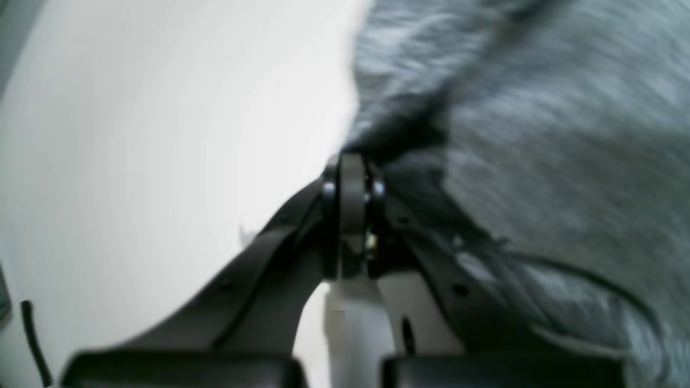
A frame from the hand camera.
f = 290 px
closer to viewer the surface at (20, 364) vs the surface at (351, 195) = surface at (351, 195)
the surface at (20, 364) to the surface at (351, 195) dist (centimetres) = 54.4
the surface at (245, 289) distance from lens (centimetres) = 6.2
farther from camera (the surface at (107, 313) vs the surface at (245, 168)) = surface at (107, 313)
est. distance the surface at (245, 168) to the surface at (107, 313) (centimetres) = 22.3
